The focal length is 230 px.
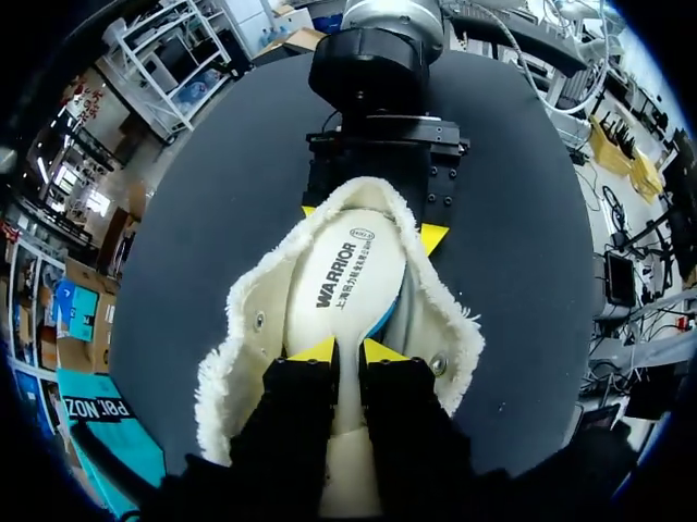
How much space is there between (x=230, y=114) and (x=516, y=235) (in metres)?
0.50

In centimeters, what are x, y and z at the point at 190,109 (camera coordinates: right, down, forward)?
(-195.8, -178.9, 185.6)

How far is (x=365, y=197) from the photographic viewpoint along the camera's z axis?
0.546 ft

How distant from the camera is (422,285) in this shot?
0.362 ft

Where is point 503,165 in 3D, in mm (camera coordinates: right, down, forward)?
(163, -96, 192)

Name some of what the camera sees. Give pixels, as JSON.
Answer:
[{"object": "tongue", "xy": [345, 419]}]

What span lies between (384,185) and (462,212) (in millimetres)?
81

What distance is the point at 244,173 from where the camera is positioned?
0.854 ft

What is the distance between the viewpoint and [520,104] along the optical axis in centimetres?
22.0

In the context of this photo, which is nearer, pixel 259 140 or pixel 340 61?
pixel 340 61

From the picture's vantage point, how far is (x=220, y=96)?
208.5cm

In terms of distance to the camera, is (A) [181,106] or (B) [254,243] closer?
(B) [254,243]

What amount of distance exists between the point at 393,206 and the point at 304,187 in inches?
4.47

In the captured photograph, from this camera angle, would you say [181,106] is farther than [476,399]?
Yes

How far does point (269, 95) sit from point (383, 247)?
396 millimetres

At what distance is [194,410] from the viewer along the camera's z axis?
0.17 meters

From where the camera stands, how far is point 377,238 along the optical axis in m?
0.15

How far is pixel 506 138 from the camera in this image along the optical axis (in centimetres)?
20.3
